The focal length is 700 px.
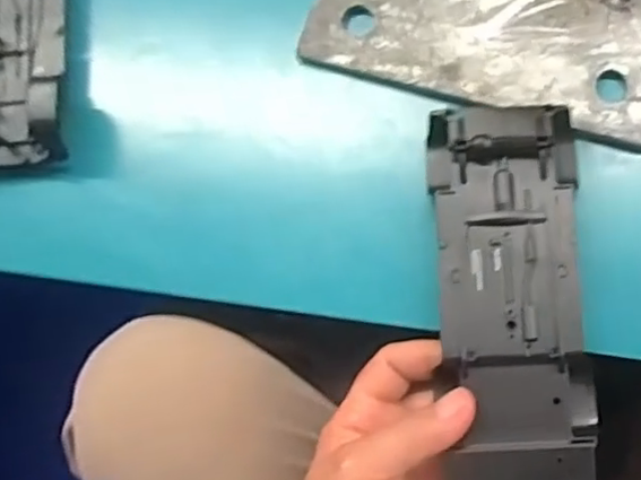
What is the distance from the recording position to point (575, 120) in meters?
0.356

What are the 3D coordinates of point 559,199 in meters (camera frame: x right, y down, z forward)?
(0.117, -0.021, 0.336)

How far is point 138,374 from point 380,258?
0.142m

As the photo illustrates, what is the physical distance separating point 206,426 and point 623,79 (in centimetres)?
29.6

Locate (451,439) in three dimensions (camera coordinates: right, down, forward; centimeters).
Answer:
(5.9, 9.1, 31.0)

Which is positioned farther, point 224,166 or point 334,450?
point 224,166

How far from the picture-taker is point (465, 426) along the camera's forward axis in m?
0.311

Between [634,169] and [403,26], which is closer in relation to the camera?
[634,169]

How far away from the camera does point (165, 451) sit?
16.07 inches

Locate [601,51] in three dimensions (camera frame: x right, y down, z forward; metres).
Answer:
(0.150, -0.103, 0.366)

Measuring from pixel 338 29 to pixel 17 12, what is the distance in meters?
0.169

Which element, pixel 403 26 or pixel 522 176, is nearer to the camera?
pixel 522 176

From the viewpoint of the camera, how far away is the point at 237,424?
41.3 cm

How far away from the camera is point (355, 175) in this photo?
15.30 inches

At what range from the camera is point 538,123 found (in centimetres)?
35.2

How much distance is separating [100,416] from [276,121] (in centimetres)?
18.0

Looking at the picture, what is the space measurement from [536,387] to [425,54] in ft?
0.623

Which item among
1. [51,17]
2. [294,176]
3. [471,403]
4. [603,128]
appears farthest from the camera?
[51,17]

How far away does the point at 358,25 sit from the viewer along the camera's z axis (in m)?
0.405

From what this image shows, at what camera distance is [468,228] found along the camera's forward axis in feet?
1.125

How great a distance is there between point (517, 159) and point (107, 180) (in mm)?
220

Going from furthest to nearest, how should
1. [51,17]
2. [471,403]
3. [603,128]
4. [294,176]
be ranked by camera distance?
[51,17]
[294,176]
[603,128]
[471,403]

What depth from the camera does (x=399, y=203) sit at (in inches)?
14.89
